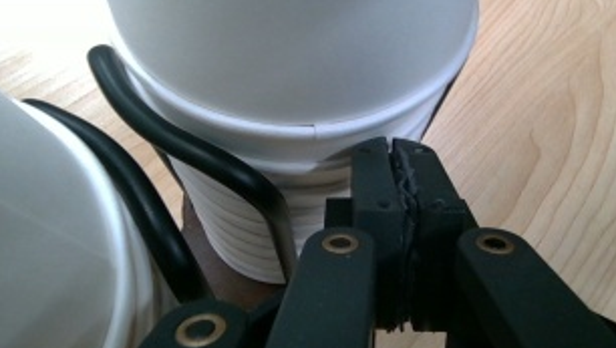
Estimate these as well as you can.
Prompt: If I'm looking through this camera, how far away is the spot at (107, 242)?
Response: 3.1 inches

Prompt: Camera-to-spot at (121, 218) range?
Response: 3.3 inches

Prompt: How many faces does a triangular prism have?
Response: Five faces

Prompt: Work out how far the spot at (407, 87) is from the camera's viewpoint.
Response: 3.9 inches

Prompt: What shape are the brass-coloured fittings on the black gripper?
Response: Round, like small rings

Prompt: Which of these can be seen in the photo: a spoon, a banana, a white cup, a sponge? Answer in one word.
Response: Cup

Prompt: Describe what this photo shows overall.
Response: A black gripper with closed jaws reaches in from the bottom of the view. In front of it are white cups, with more cups at the left edge, and curved black bars run beside them. They are on a surface with a light wood grain.

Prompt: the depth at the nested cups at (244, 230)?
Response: 5.4 inches

